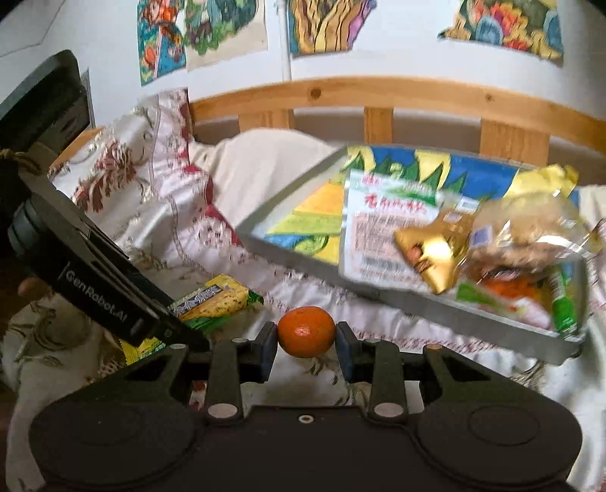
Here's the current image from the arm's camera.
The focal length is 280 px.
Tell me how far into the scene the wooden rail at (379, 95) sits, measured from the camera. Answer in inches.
14.5 in

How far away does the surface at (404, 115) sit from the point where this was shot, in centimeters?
38.1 cm

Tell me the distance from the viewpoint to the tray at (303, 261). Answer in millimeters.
260 mm

